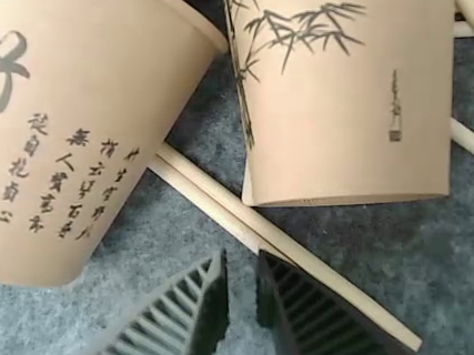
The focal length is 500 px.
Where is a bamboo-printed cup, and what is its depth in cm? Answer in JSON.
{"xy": [342, 61], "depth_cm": 11.5}
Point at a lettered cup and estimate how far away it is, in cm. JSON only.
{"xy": [49, 128], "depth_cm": 12.5}
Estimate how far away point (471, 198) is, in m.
0.160
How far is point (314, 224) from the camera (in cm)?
16.6
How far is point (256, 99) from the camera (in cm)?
12.7
